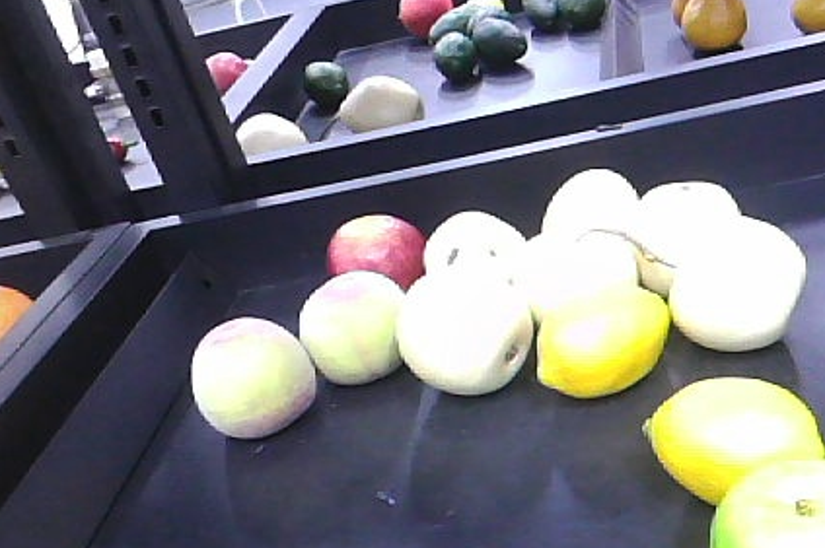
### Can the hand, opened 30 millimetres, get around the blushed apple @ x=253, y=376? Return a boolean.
false

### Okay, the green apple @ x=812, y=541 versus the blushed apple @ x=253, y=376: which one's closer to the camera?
the green apple

